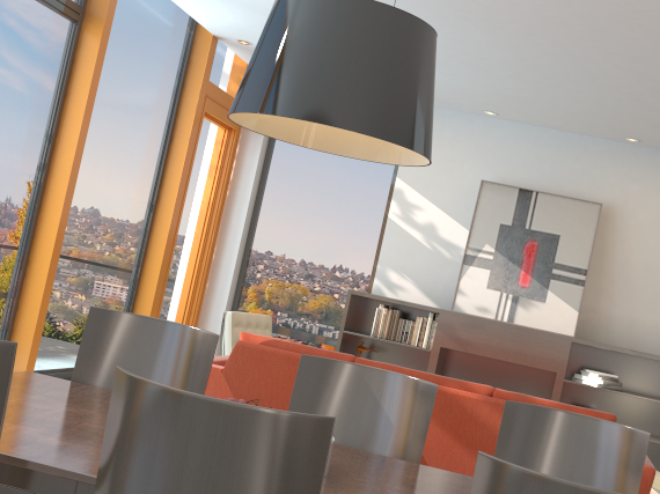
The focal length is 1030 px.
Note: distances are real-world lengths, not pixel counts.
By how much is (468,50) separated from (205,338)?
15.7 feet

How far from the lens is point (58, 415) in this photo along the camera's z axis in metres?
2.88

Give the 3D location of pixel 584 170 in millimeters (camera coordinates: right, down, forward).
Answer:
(2509, -758, 9982)

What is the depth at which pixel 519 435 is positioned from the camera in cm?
332

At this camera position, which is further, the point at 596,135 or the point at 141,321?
the point at 596,135

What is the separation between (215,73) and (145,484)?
8.22m

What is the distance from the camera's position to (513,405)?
130 inches

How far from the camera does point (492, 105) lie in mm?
9639

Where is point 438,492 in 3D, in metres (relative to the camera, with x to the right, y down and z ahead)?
(0.30, 0.69, 2.85)

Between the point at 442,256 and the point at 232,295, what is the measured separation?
2.21m

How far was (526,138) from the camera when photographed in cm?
1014

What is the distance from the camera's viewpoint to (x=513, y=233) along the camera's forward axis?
32.4 feet

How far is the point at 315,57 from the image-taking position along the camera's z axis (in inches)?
102

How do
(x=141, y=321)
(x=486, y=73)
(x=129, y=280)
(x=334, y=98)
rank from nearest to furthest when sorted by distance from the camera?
1. (x=334, y=98)
2. (x=141, y=321)
3. (x=486, y=73)
4. (x=129, y=280)

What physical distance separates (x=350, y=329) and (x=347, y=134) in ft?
23.0

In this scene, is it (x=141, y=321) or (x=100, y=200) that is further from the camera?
(x=100, y=200)

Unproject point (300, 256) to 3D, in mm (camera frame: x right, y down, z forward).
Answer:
(-297, 97, 10643)

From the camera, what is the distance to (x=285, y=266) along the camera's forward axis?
10668 mm

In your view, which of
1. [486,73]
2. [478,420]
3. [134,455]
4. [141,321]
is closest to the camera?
[134,455]

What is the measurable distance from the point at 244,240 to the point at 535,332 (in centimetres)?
321

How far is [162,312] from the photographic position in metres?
9.89

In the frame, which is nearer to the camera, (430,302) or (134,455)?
(134,455)

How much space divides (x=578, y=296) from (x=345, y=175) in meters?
2.70
